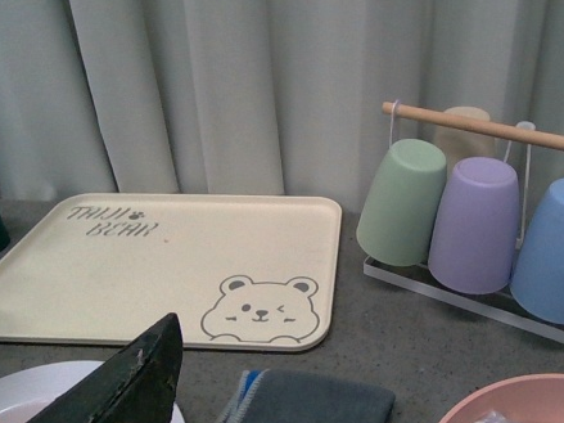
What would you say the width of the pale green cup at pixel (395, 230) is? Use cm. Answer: approximately 7 centimetres
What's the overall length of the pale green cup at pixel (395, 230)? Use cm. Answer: approximately 12 centimetres
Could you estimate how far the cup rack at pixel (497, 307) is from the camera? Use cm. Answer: approximately 50 centimetres
